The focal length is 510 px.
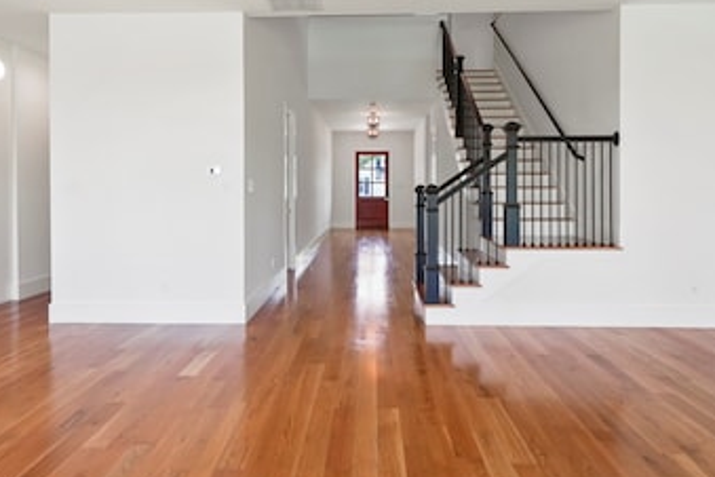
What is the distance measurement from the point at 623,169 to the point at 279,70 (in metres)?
3.98

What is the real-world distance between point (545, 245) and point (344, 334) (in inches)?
81.3

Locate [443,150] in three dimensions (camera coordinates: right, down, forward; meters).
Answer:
(1.35, -1.42, 7.84)

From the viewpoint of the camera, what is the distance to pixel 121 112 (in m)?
4.66

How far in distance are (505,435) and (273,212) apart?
394cm

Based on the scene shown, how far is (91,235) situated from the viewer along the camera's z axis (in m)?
4.84

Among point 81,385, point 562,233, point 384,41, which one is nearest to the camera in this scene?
point 81,385

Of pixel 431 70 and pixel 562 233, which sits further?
pixel 431 70

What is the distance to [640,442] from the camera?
2.68 metres

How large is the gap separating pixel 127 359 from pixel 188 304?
1023 mm

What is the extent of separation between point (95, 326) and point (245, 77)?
2663mm

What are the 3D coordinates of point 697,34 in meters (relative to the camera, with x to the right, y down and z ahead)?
(3.05, -1.85, 4.39)

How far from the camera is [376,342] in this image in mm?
4292

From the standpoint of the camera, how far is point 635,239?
465cm

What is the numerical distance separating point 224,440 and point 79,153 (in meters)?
3.35

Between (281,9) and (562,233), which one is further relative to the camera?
(562,233)

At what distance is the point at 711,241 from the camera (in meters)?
4.61

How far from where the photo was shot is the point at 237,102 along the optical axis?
182 inches

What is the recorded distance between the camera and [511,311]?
4739 mm

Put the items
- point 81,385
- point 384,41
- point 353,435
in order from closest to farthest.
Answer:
point 353,435 < point 81,385 < point 384,41

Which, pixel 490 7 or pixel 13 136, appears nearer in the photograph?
pixel 490 7

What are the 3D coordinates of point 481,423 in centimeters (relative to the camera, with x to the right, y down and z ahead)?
(67, 96, 289)

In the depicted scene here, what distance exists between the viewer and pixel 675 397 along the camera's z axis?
321 centimetres
